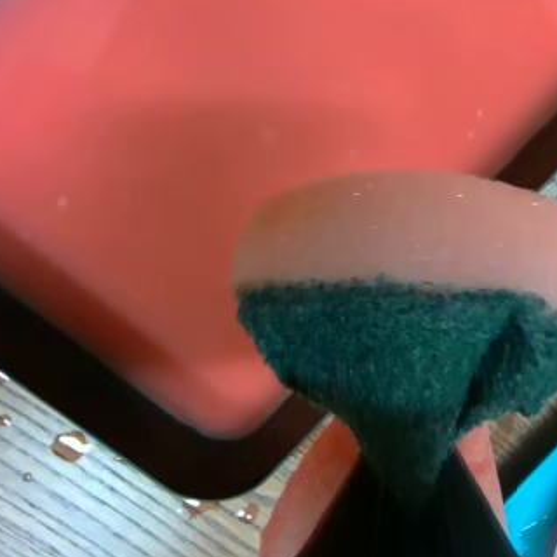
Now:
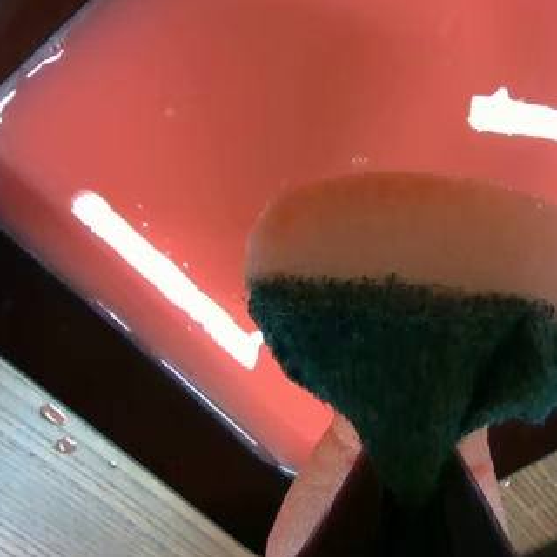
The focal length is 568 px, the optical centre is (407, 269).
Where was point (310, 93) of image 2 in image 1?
[163, 53]
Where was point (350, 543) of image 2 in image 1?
on the gripper
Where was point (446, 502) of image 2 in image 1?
on the gripper
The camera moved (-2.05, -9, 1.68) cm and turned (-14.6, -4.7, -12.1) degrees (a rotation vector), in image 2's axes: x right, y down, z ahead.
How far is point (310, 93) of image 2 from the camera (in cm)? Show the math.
Match in image 1: (163, 53)
Lens distortion: small
Without the rotation = (163, 53) rotated by (14.6, 4.7, 12.1) degrees = (256, -175)
Shift in y = -175 - 93 = -268 px
Pixels from centre = -175 - 269 = -444 px
Depth = (focal length · move down - pixels from centre · move ahead) / shift = (568 · (-9) - (-444) · 1.68) / (-268) = (-5112 - (-745.92)) / (-268) = -4366.08 / (-268) = 16.3 cm
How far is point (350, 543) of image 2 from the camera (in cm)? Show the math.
Match in image 1: it moves with the camera, so can't triangulate
Depth ≈ 6.1 cm
